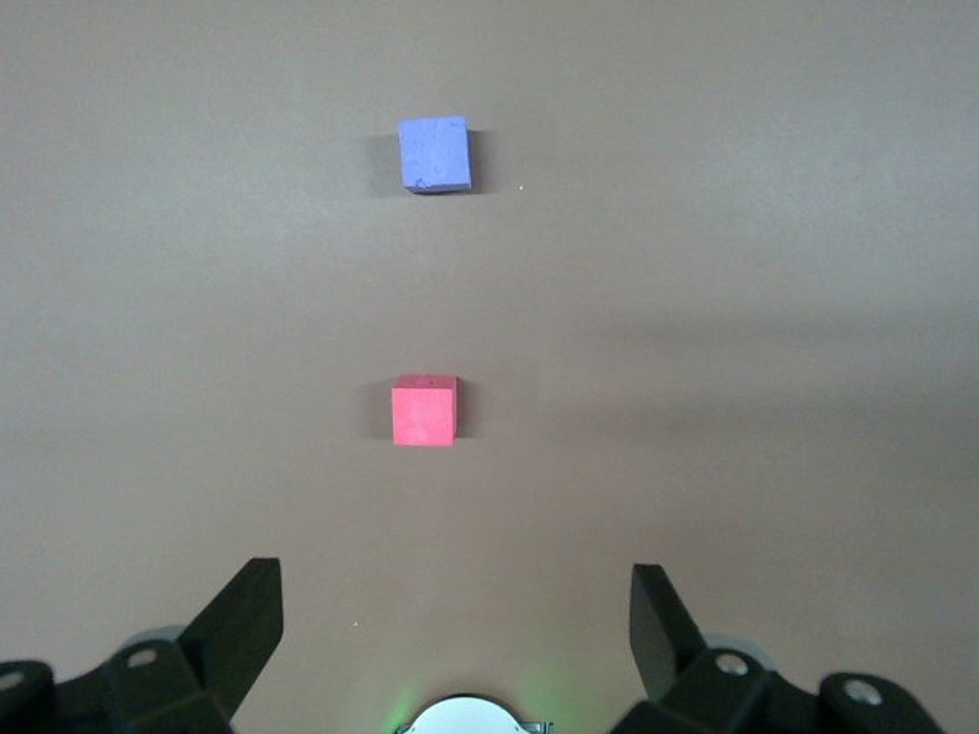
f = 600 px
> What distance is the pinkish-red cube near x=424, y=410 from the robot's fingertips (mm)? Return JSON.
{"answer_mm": 428}
